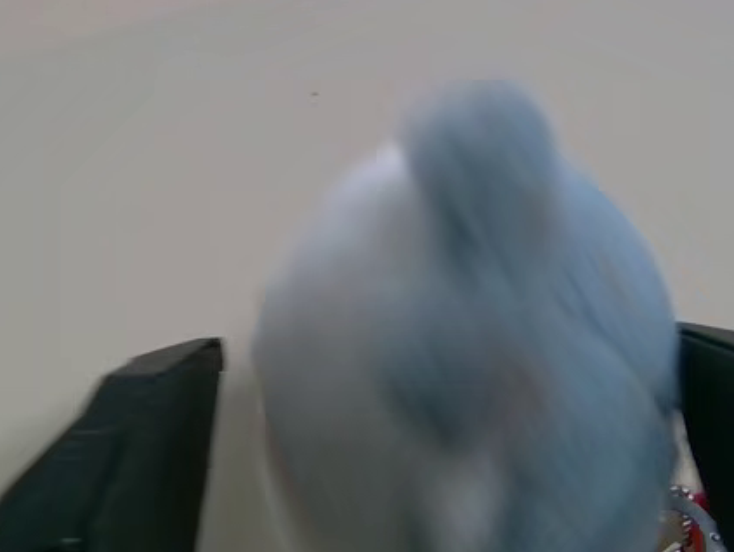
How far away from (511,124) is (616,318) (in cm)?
2.9

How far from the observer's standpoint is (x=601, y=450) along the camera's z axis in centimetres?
8.0

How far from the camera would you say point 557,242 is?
0.083 meters

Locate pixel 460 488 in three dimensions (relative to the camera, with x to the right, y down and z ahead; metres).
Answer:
(0.010, 0.024, 0.076)

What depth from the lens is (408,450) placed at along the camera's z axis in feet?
0.258

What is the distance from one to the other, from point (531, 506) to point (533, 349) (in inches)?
0.69

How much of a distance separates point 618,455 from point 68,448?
62 mm

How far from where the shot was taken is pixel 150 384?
8.0 centimetres

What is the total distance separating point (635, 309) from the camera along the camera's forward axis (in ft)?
0.294

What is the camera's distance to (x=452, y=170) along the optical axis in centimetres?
8.0

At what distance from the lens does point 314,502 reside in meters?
0.087

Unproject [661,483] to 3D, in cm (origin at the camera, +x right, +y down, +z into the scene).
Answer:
(3.7, 2.6, 8.6)

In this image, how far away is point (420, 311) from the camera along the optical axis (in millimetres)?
80

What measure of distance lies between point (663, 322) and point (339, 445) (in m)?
0.047
